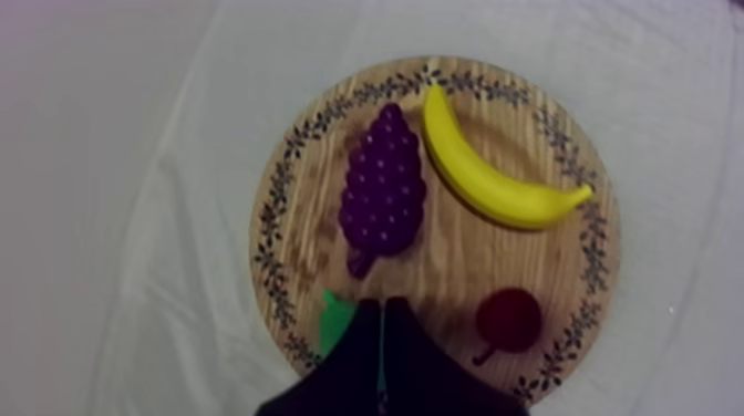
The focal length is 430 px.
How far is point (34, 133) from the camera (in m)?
0.307
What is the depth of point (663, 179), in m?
0.298
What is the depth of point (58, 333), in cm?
37.6
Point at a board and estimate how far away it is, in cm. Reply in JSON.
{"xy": [460, 271], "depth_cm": 35.0}
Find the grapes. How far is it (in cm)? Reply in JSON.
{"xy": [383, 199], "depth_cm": 33.6}
